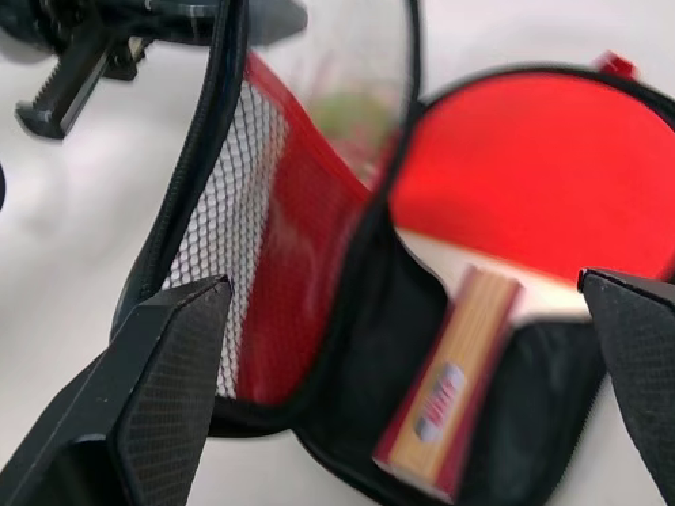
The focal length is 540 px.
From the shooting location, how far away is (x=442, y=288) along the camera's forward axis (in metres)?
0.255

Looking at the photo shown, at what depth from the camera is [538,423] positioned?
0.218 m

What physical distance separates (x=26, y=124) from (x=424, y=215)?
18.0cm

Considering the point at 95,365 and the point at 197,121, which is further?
the point at 197,121

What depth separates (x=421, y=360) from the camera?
0.238 metres

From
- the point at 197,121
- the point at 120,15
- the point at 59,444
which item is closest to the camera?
the point at 59,444

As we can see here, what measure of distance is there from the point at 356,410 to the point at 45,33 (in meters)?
0.194

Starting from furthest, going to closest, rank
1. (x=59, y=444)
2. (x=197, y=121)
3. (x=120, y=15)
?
1. (x=120, y=15)
2. (x=197, y=121)
3. (x=59, y=444)

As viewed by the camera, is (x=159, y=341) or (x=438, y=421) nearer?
(x=159, y=341)

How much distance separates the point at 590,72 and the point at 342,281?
0.208m

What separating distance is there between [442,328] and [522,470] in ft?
0.217

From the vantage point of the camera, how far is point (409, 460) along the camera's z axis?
214 millimetres

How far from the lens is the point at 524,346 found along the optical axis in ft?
0.769

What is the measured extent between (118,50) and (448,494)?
22.1cm

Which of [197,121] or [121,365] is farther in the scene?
[197,121]

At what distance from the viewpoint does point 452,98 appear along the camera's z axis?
31.7 centimetres

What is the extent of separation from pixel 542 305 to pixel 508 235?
40 millimetres

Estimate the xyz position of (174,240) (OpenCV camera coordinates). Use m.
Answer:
(-0.040, -0.003, 0.133)

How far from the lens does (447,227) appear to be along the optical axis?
0.271m

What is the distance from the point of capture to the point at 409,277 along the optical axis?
10.27 inches

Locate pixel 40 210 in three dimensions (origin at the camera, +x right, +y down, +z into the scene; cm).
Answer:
(-18.1, -2.6, 32.7)

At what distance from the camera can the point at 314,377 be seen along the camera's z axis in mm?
235

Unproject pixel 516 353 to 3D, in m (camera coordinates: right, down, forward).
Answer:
(0.078, 0.044, 0.233)
